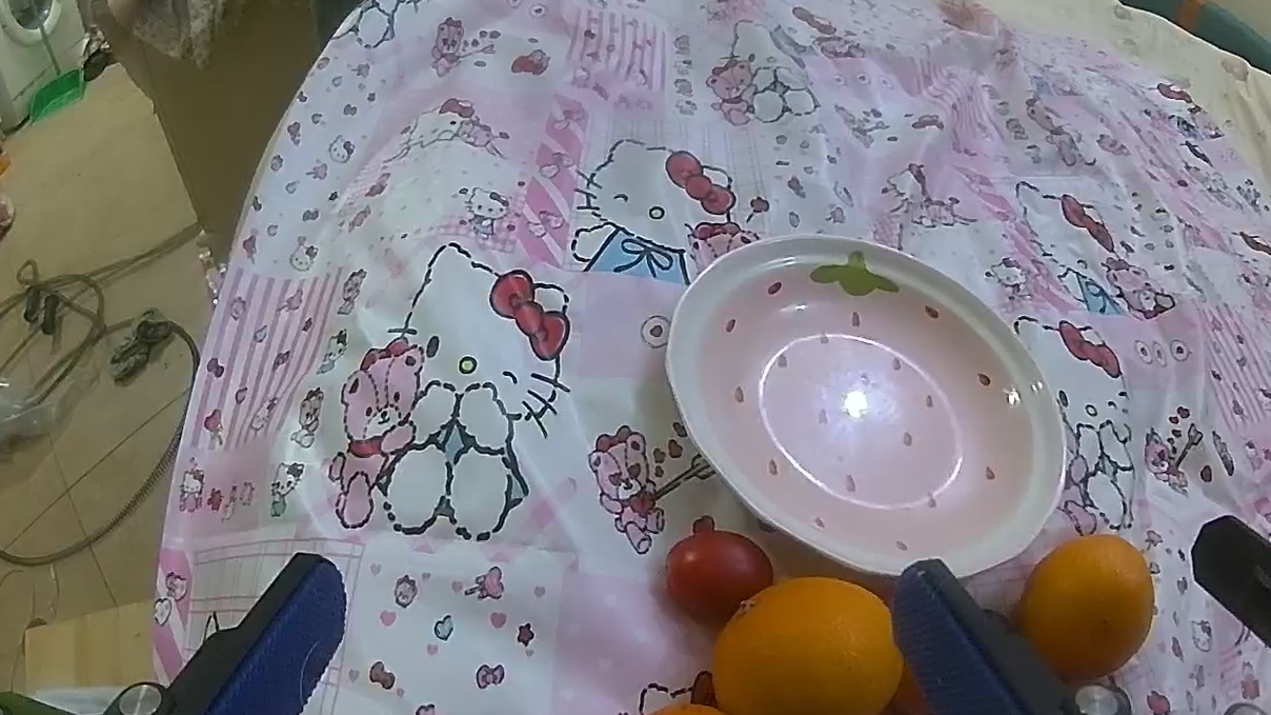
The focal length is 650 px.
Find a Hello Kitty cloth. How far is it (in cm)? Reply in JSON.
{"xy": [573, 102], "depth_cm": 41.7}
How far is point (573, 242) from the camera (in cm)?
33.4
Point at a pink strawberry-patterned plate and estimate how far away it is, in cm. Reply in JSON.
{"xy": [866, 406], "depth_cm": 29.9}
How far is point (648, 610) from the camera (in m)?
0.221
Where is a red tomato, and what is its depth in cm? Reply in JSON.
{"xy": [714, 568], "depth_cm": 22.0}
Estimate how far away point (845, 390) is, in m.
0.305
